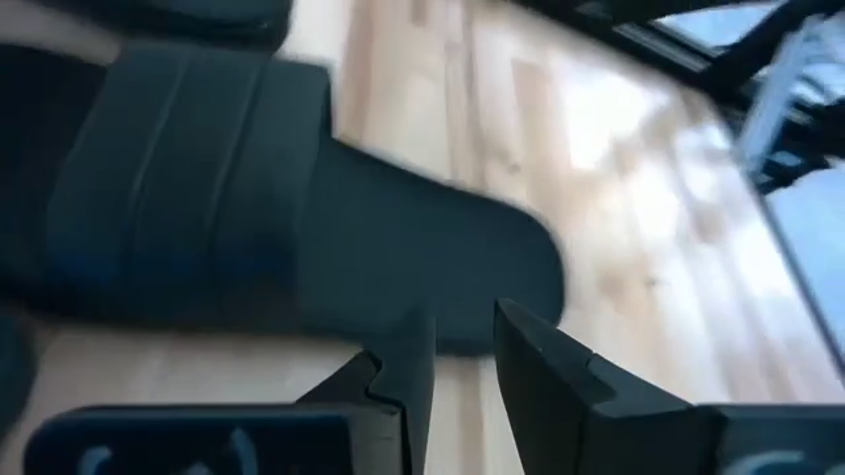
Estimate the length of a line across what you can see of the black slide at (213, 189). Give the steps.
Physical span ~ 21.4 cm
Endpoints: (10, 172), (532, 218)
Span in the image = sqrt((532 - 10)**2 + (218 - 172)**2) = 524 px
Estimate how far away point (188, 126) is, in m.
0.12
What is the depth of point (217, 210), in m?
0.12
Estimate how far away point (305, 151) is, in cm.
12.6
